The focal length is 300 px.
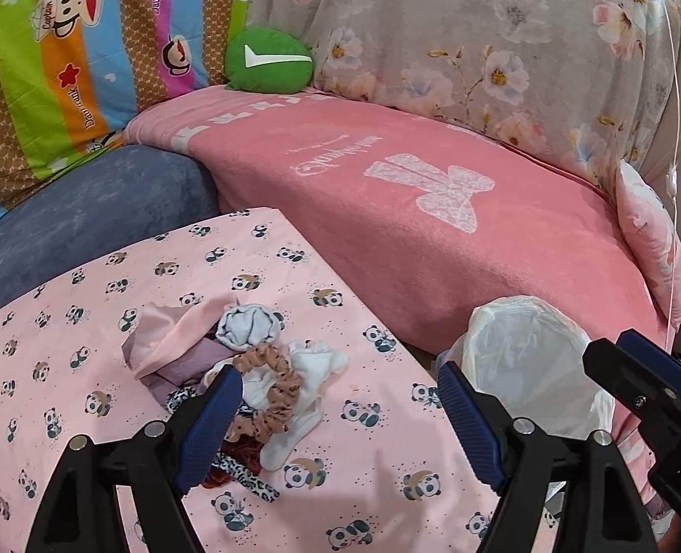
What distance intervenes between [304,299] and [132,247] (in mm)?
283

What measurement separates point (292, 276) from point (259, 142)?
0.364 meters

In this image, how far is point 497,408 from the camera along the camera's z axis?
8.0cm

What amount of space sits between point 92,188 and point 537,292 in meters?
0.929

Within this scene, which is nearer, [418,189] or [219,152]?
[418,189]

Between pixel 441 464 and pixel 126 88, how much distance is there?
110.6 centimetres

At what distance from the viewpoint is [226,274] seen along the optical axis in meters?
0.362

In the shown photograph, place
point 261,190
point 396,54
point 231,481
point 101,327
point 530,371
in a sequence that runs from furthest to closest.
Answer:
1. point 396,54
2. point 261,190
3. point 530,371
4. point 101,327
5. point 231,481

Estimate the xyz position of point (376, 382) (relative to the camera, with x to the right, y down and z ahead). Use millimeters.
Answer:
(36, 104, 282)

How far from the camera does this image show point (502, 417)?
0.250 feet

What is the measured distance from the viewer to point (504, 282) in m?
0.386

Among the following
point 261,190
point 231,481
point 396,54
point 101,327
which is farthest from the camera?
point 396,54

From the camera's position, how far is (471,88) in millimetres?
763

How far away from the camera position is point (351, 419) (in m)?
0.252

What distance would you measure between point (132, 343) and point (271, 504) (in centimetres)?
18.6

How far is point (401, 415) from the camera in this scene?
0.259 meters

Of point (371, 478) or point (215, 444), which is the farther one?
point (371, 478)

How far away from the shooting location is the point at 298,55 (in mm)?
945

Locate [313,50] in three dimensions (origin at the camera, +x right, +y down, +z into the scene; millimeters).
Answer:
(-111, -922, 974)

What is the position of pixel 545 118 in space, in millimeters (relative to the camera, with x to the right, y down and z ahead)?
(630, -493, 677)

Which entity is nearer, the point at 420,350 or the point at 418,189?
the point at 418,189

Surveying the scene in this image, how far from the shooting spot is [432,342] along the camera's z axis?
50.1 centimetres

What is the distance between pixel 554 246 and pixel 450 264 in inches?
9.02
